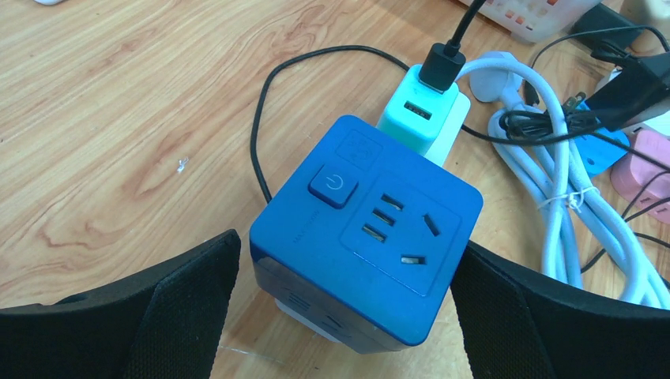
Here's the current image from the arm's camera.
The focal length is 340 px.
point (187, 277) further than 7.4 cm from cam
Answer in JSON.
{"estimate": true}

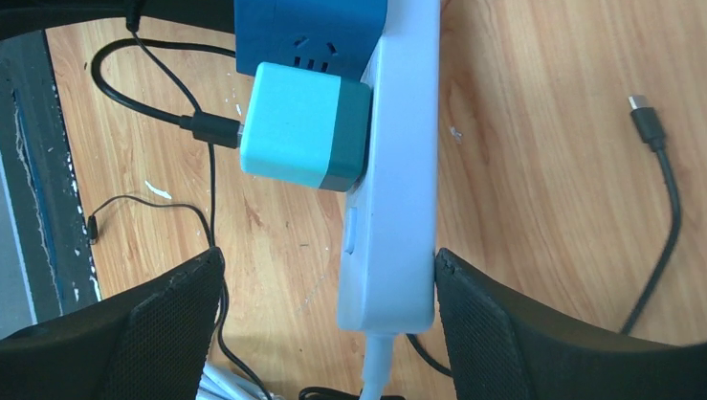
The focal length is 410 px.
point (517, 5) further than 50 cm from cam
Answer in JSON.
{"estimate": false}

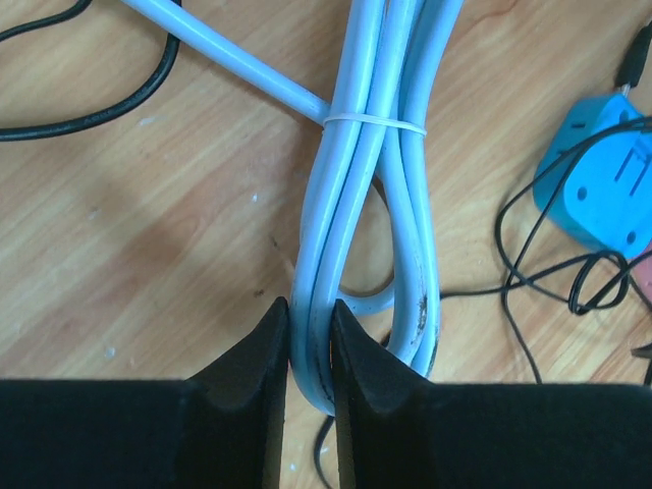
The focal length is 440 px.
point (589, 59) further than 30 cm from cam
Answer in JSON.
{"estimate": false}

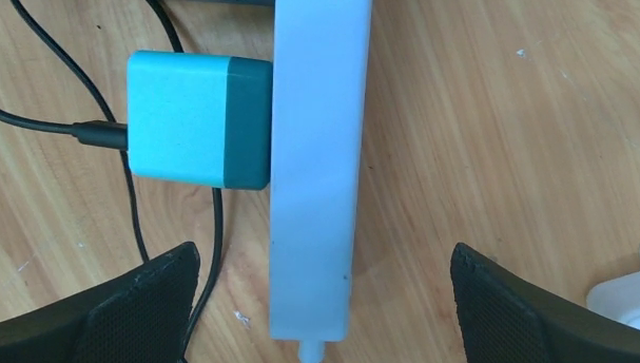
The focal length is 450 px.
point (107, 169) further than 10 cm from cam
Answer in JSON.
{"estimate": true}

